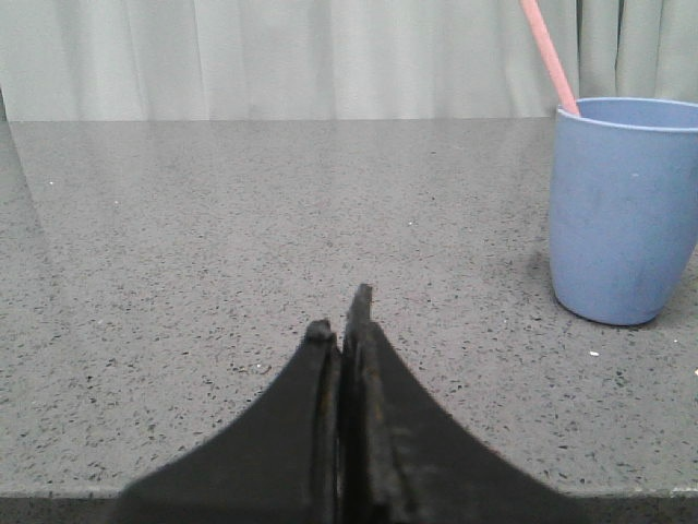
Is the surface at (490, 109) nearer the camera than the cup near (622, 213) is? nope
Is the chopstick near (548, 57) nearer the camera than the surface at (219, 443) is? nope
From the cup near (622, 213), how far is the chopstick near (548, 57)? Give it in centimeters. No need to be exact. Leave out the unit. 8
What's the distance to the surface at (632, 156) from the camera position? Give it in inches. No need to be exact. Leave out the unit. 9
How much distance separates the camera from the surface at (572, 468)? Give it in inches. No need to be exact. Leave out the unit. 8
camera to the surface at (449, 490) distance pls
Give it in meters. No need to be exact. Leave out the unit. 0.06
